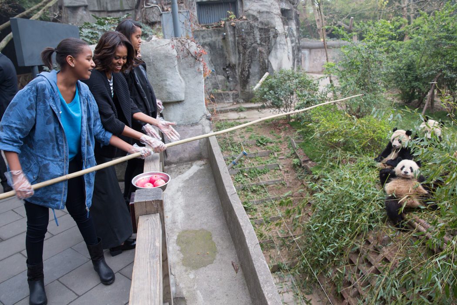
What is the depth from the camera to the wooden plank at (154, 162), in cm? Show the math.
Opposite edges: (144, 161), (163, 161)
Actual size across the line of sight: about 15.9 cm
Apparent size = 163 - 144 = 19 px
Focal length: about 310 px
Distance = focal length * actual size / apparent size = 310 * 15.9 / 19 = 259.4 cm
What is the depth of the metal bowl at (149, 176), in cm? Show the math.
Opposite edges: (132, 179), (169, 182)
Actual size across the line of sight: about 28.9 cm
Apparent size = sqrt((169 - 132)^2 + (182 - 179)^2) = 37 px
Distance = focal length * actual size / apparent size = 310 * 28.9 / 37 = 242.1 cm
